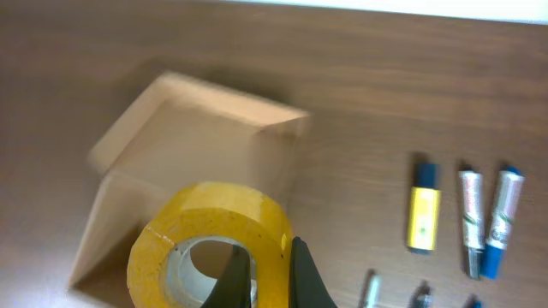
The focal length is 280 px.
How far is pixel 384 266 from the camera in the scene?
36.0 cm

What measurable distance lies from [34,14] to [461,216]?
0.723m

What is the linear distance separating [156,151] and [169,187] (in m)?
0.054

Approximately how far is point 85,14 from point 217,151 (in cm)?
34.3

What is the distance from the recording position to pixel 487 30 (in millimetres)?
375

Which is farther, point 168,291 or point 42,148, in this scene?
point 42,148

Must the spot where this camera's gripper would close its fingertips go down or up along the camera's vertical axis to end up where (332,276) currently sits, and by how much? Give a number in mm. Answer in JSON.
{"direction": "down", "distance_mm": 129}

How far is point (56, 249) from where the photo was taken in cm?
41.4

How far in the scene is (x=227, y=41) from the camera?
41.7 cm

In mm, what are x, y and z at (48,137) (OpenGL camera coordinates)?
(-353, 25, -435)

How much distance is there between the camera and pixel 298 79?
39.8 centimetres

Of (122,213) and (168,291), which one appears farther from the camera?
(122,213)

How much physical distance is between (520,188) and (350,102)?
240mm

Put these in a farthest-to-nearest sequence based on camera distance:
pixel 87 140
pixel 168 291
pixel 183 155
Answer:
pixel 87 140
pixel 183 155
pixel 168 291

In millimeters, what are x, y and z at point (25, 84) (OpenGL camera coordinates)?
(-403, 113, -450)

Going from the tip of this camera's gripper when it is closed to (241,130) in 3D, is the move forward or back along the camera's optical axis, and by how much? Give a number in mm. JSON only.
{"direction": "forward", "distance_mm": 276}

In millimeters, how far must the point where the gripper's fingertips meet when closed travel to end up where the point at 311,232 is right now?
294

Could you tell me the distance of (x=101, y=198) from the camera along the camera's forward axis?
305mm

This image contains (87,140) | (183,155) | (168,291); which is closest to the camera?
(168,291)

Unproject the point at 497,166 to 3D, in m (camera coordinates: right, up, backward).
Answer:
(0.293, -0.017, -0.356)

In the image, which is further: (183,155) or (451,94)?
(451,94)

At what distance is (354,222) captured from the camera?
369mm

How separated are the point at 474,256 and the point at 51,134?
2.047 ft

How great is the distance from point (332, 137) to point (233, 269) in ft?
1.088

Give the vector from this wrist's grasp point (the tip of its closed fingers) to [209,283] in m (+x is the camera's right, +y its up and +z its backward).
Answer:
(-0.025, -0.019, -0.019)

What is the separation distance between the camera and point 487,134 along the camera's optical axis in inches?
14.23

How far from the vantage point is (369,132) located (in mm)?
379
